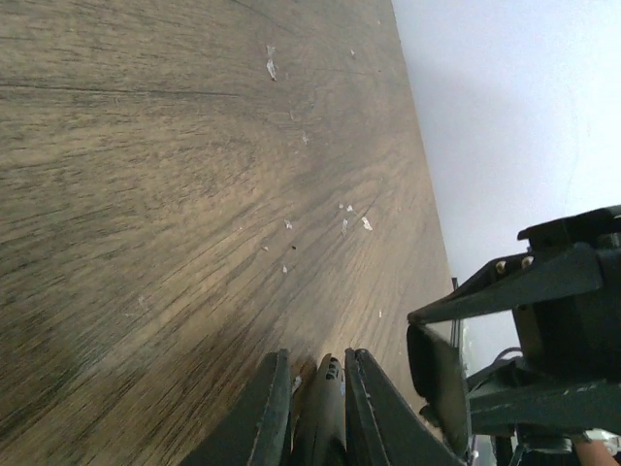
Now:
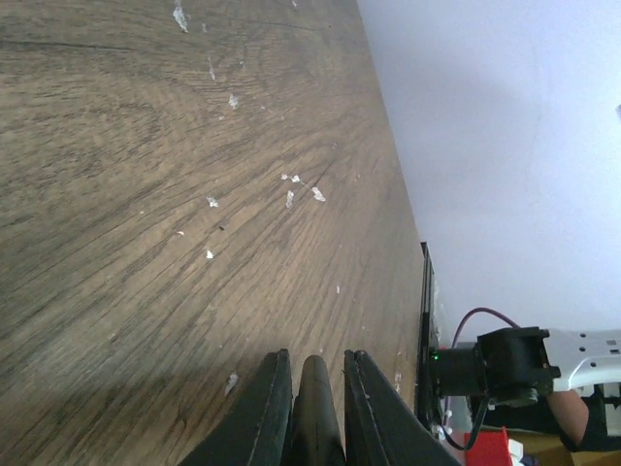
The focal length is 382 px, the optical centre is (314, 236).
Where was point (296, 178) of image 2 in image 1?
[350, 207]
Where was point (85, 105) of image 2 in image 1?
[209, 139]
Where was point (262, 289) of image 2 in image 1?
[321, 305]
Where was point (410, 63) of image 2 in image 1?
[450, 105]
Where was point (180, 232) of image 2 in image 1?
[266, 248]
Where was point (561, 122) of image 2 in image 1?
[598, 168]
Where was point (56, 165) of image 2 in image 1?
[190, 186]
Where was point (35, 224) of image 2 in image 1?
[176, 232]
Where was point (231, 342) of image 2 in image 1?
[297, 348]
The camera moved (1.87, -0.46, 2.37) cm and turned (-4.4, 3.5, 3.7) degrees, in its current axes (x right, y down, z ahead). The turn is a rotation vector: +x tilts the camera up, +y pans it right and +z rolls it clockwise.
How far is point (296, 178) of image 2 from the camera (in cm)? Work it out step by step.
In image 1: (350, 207)
Lens distortion: small
With the camera's turn undone = (350, 207) rotated by (4.4, -3.5, -3.7) degrees = (324, 176)
Parallax in x = 324 - 296 = 28 px
Pixels from centre = 324 - 314 = 10 px
Depth = (focal length * move right - pixels from centre * move ahead) / parallax = (382 * 1.87 - 10 * 2.37) / 28 = (714.34 - 23.7) / 28 = 690.64 / 28 = 24.7 cm
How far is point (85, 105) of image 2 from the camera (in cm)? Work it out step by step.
In image 1: (209, 139)
Lens distortion: small
With the camera's turn undone = (209, 139) rotated by (4.4, -3.5, -3.7) degrees = (173, 113)
Parallax in x = 173 - 85 = 88 px
Pixels from centre = 173 - 314 = -141 px
Depth = (focal length * move right - pixels from centre * move ahead) / parallax = (382 * 1.87 - (-141) * 2.37) / 88 = (714.34 - (-334.17)) / 88 = 1048.51 / 88 = 11.9 cm
